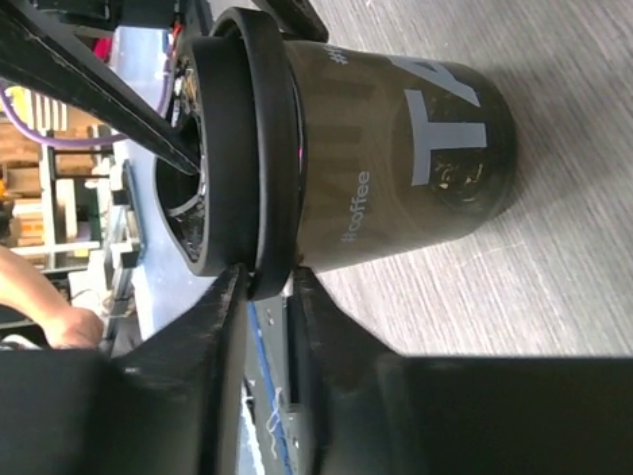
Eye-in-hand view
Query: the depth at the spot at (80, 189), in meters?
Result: 3.96 m
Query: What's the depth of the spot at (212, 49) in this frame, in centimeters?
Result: 13 cm
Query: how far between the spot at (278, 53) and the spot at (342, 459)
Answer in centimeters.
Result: 10 cm
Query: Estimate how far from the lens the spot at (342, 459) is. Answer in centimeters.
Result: 6 cm
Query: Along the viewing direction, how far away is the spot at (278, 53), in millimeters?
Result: 127 mm
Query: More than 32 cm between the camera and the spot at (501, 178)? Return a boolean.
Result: false
